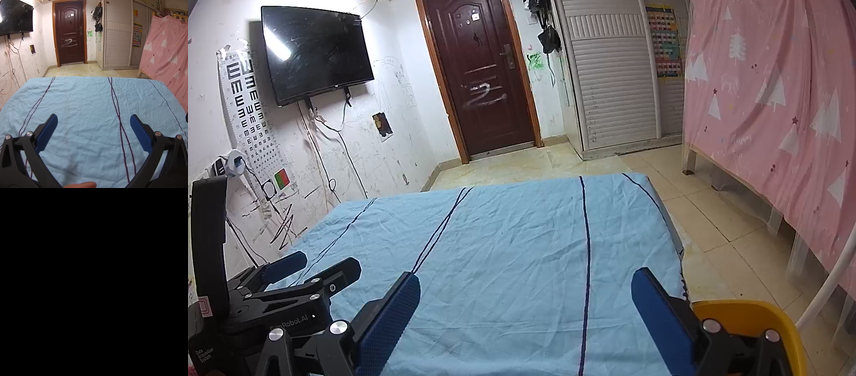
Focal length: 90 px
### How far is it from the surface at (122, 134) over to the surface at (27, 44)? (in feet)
5.8

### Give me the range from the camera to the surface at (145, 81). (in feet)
1.0

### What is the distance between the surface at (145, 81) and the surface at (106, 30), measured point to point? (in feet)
6.0

